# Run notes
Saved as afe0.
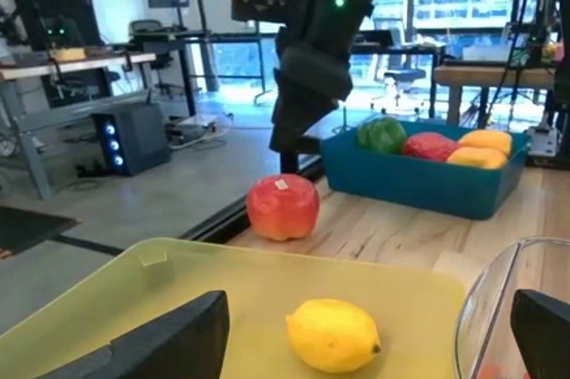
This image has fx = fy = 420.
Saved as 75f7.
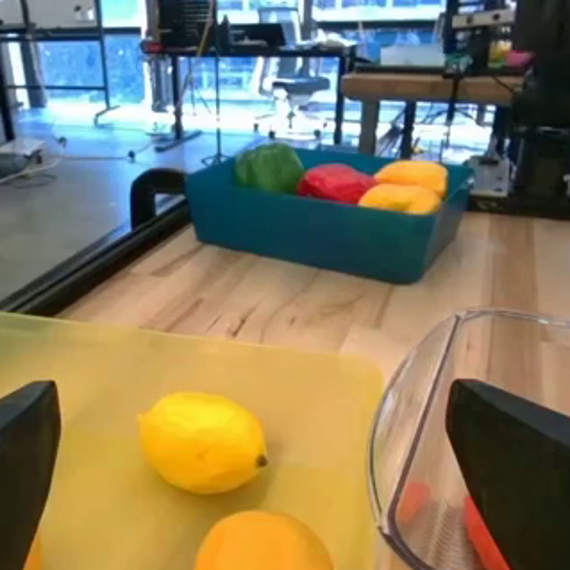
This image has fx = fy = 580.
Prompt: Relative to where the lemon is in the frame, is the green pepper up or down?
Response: up

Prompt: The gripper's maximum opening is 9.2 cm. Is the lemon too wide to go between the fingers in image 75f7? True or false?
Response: False.

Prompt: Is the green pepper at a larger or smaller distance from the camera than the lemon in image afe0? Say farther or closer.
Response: farther

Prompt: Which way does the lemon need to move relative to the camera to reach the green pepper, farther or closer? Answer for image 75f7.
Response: farther

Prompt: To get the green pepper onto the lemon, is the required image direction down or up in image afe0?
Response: down

